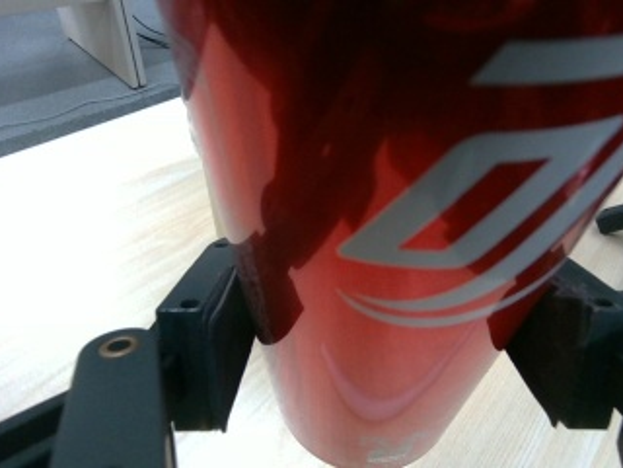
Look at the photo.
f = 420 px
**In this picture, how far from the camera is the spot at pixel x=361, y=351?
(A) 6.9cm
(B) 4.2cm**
(A) 6.9cm

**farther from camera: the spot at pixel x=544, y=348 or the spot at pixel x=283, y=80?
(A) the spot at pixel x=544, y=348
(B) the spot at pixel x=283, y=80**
(A) the spot at pixel x=544, y=348

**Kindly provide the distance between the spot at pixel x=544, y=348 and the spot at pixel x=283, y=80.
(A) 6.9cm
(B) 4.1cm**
(A) 6.9cm

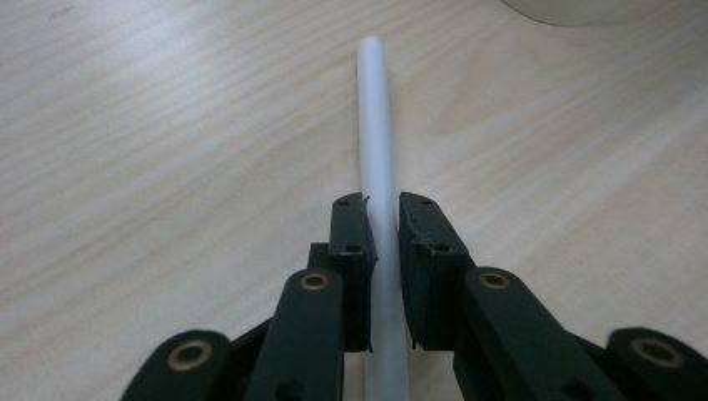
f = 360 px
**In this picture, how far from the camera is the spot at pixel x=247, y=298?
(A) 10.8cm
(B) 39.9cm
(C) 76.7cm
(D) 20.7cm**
(A) 10.8cm

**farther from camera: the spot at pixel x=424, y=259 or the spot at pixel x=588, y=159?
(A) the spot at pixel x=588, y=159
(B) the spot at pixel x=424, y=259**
(A) the spot at pixel x=588, y=159

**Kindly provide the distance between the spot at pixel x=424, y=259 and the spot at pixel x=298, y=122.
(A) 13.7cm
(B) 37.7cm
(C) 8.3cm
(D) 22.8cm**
(C) 8.3cm

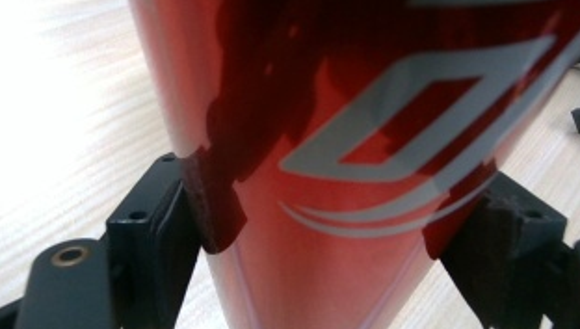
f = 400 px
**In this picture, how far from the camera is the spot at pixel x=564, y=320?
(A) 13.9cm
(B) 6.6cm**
(B) 6.6cm

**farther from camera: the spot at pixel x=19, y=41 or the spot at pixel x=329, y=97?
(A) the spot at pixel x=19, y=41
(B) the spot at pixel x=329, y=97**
(A) the spot at pixel x=19, y=41

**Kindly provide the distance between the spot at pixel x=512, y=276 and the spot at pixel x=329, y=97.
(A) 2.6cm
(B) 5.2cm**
(B) 5.2cm

